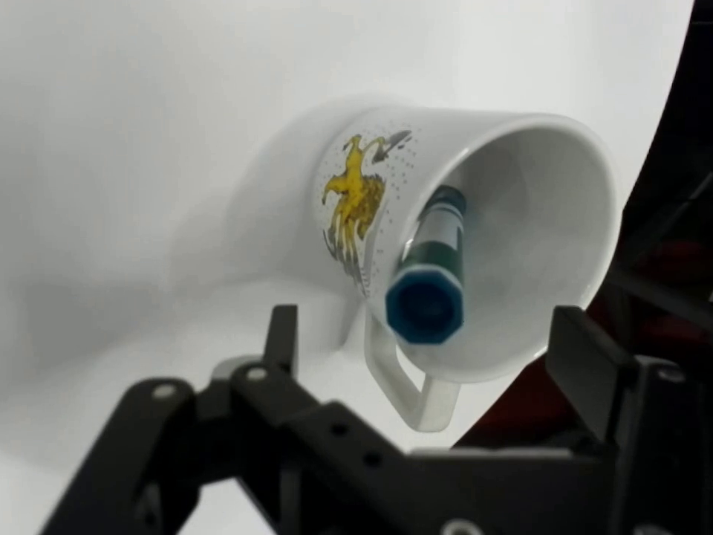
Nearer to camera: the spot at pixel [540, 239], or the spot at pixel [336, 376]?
spot at pixel [540, 239]

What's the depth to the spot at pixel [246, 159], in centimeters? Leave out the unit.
22

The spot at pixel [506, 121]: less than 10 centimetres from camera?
nope

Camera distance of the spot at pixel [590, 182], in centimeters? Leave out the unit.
18

